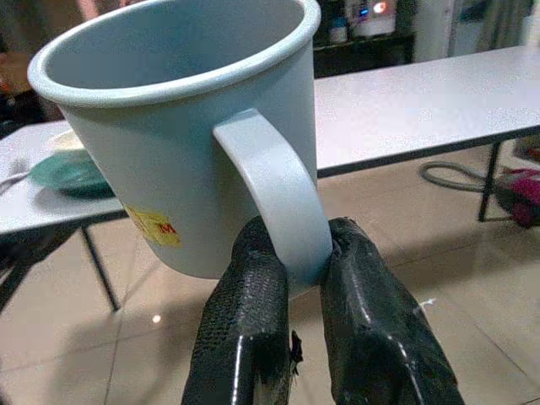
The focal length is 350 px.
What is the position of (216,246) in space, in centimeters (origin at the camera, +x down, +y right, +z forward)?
(1.4, -1.9, 11.3)

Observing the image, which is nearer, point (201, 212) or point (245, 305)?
point (245, 305)

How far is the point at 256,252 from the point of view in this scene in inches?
2.87

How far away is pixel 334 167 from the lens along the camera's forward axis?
1.467ft

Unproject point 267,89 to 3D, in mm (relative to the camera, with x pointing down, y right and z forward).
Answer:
(-28, -2, 83)

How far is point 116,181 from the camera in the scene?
10.0cm

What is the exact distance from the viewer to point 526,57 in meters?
0.895

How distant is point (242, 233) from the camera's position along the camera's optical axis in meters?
0.084

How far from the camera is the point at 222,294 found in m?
0.066

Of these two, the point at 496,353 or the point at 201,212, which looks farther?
the point at 496,353

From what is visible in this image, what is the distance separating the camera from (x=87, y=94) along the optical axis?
7.5 cm

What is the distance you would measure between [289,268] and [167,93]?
0.045 m

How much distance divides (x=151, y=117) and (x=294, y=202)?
38 millimetres

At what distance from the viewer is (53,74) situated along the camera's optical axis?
9.9 centimetres

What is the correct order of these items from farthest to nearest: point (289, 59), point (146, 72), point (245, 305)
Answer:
point (146, 72) → point (289, 59) → point (245, 305)

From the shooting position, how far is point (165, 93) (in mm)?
72

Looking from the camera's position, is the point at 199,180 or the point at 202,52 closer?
the point at 199,180

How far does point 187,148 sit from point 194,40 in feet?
0.246

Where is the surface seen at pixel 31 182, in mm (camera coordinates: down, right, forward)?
(-31, -358, 505)

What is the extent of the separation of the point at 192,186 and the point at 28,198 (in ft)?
1.581

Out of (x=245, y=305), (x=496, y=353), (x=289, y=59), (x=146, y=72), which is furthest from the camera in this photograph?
(x=496, y=353)
